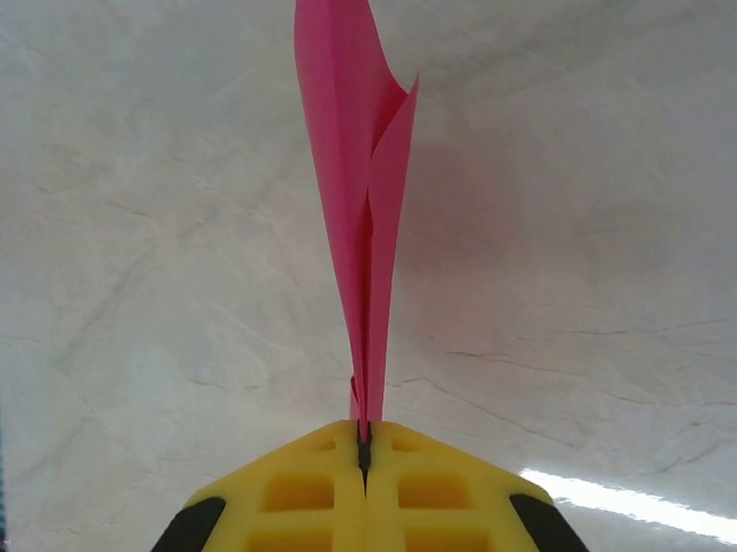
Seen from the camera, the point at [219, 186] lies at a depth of 0.232m.
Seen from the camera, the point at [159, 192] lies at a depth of 0.254m.
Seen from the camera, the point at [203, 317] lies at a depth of 0.245m.
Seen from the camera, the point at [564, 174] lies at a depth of 0.156m.
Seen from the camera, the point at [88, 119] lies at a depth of 0.279m.
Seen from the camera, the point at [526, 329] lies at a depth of 0.166m.
